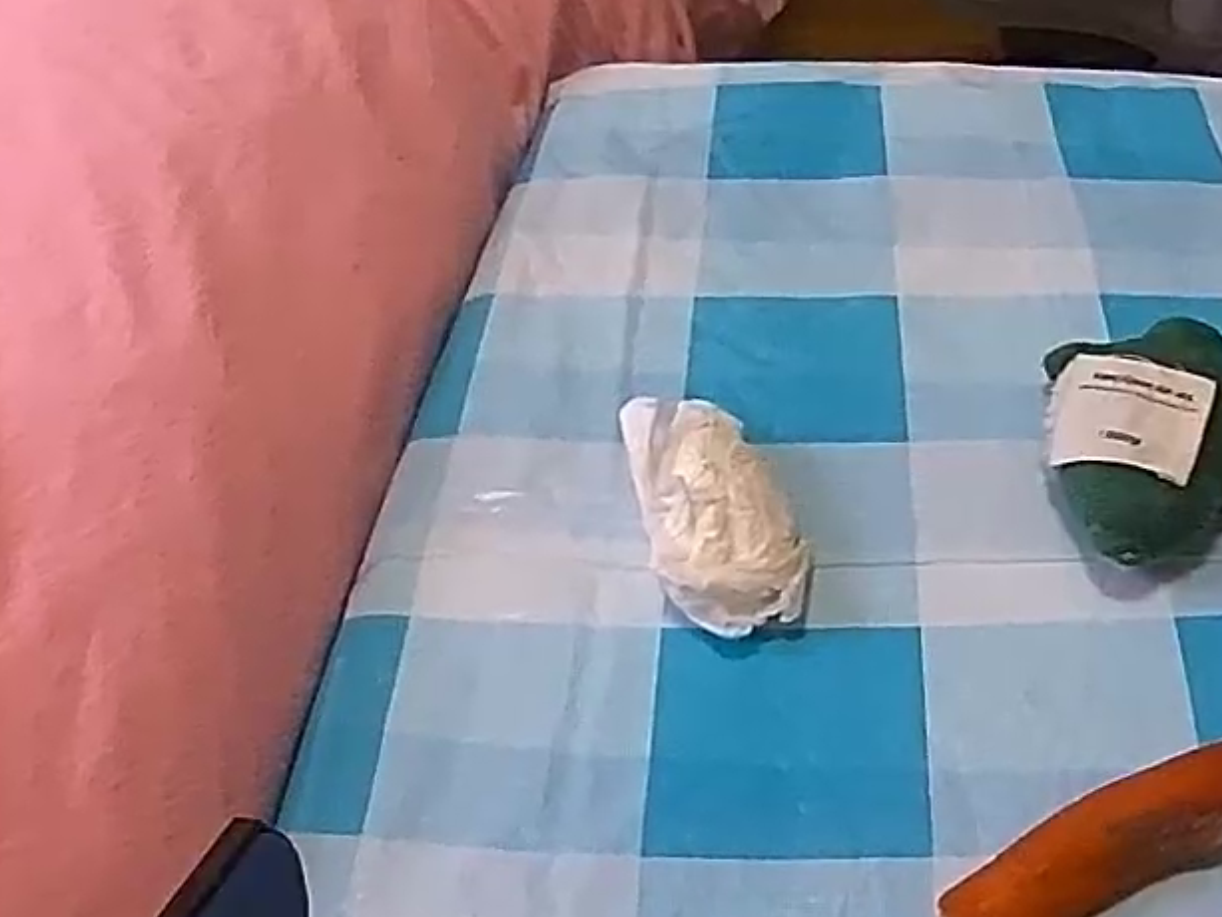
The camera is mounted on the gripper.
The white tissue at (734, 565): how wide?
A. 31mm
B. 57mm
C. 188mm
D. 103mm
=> A
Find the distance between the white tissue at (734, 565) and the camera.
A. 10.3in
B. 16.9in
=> A
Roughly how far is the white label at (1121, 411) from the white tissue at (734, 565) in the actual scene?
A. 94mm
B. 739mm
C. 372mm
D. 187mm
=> A
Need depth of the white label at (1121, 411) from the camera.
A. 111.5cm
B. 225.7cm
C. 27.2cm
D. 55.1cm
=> C
